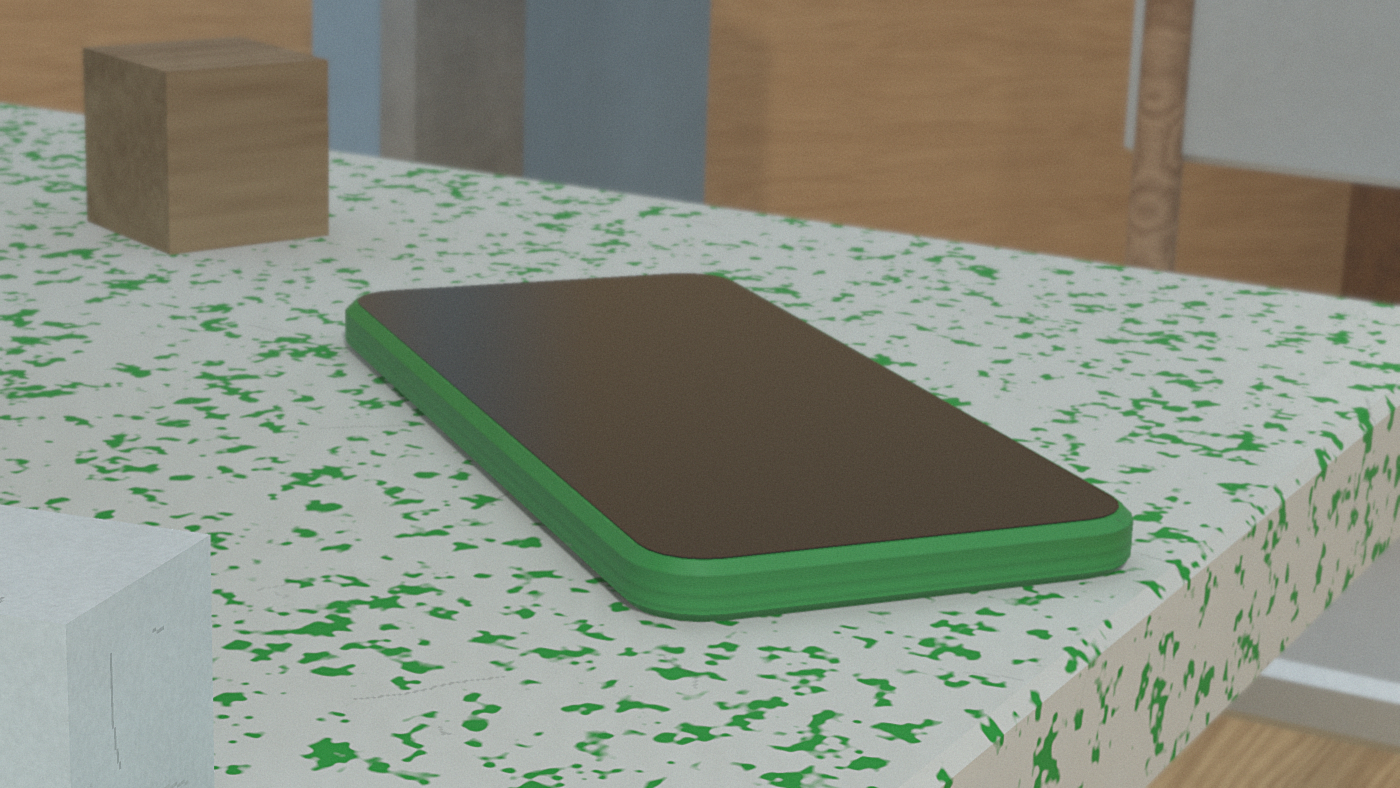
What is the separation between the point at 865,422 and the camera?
388 mm

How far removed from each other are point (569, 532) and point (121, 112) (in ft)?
0.69

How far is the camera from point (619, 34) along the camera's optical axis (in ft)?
8.01

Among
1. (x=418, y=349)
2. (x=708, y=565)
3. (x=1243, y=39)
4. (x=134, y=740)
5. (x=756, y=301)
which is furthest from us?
(x=1243, y=39)

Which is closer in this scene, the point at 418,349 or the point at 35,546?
the point at 35,546

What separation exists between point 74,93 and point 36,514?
2.50 m

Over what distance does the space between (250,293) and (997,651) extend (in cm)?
20.7

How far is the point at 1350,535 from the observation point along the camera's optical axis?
430mm

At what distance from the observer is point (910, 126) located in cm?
296.1

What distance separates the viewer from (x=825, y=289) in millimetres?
504

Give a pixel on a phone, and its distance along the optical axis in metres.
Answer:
[730,448], 0.373 metres

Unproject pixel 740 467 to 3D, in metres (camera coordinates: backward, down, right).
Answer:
(-0.364, 0.010, 0.006)

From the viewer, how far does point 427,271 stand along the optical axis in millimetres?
507

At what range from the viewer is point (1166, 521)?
374mm

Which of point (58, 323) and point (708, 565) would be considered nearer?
point (708, 565)

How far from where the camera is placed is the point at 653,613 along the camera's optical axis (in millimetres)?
330

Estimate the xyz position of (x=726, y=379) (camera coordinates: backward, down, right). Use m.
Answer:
(-0.408, -0.002, 0.004)

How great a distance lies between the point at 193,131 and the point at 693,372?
146 millimetres
